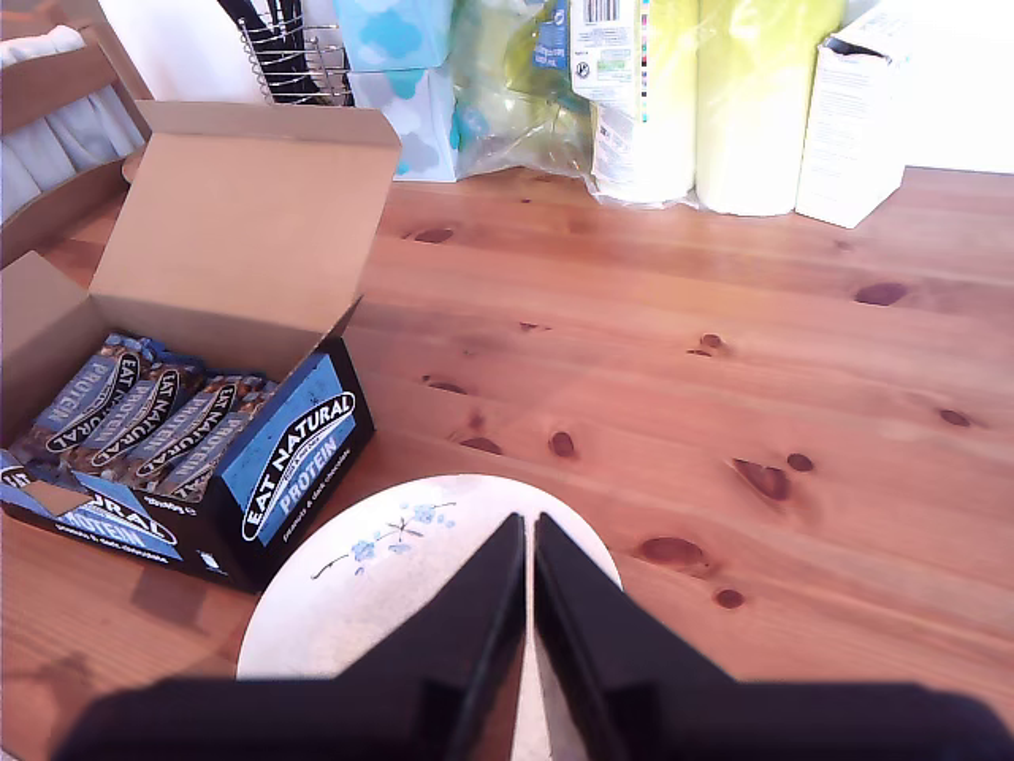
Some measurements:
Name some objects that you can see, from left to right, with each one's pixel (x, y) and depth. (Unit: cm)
- wooden chair: [32, 89], 82.0 cm
- protein bar: [105, 379], 51.9 cm
- protein bar: [165, 386], 52.1 cm
- protein bar: [189, 479], 44.3 cm
- protein bar: [198, 417], 49.2 cm
- open cardboard snack box: [243, 235], 50.6 cm
- black wire utensil holder: [290, 61], 86.0 cm
- white floral plate: [374, 565], 41.4 cm
- blue tissue box: [377, 35], 71.9 cm
- blue tissue box: [419, 105], 75.2 cm
- yellow paper towel roll: [644, 156], 66.6 cm
- clear plastic bag: [658, 103], 63.0 cm
- yellow paper towel roll: [758, 57], 58.1 cm
- white cardboard box: [853, 152], 59.4 cm

